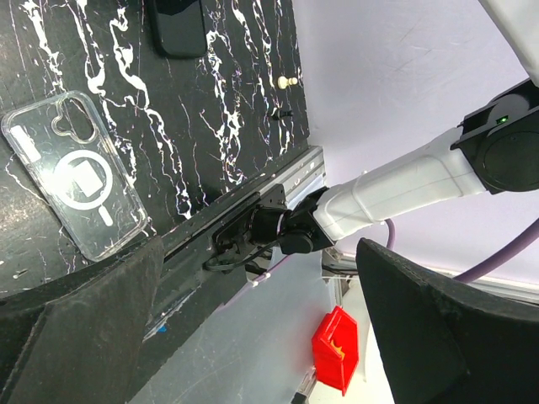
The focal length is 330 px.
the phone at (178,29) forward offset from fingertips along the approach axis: 13 inches
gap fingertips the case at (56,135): 9 inches
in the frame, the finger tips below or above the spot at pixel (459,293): above
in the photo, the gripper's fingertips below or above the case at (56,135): below
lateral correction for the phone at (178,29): left
